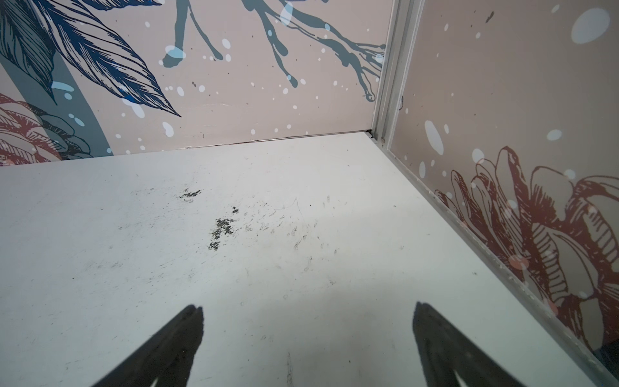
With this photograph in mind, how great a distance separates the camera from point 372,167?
14.61 inches

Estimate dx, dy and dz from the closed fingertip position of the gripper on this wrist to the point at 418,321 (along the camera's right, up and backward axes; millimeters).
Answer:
(47, -1, 4)

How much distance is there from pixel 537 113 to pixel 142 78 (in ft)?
1.844

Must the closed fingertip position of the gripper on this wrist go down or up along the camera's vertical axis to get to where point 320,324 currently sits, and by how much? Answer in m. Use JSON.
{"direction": "down", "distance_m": 0.058}

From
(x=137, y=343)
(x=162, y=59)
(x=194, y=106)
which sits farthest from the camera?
(x=194, y=106)

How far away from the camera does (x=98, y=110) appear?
15.43 inches

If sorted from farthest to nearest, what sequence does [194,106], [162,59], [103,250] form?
[194,106]
[162,59]
[103,250]

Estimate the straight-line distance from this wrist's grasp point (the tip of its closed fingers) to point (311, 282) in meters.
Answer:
0.129

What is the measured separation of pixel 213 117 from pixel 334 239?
0.346 metres

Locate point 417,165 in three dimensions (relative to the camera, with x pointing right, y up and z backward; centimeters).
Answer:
(21.1, 4.4, -42.2)

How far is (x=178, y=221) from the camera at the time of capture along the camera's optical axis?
0.277m

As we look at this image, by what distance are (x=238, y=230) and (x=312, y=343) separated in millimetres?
145

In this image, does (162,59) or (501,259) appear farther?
(162,59)

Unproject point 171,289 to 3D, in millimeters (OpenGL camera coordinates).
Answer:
(-133, -90, -211)

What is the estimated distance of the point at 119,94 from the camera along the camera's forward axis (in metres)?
0.386

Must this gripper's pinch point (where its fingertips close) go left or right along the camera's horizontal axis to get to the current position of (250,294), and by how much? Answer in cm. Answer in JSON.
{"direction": "left", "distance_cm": 5.4}

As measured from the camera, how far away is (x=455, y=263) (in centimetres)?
23.3

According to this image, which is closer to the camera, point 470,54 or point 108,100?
point 470,54

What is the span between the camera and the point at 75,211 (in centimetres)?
28.9

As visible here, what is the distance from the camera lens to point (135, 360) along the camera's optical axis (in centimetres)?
6.4

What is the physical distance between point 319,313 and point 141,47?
1.521 feet

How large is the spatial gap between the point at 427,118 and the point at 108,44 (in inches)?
21.25

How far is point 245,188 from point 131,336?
7.75 inches

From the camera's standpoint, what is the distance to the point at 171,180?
1.127 ft

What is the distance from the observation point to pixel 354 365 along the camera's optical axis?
6.56 inches

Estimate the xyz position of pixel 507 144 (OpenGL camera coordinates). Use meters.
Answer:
(0.234, 0.051, -0.255)
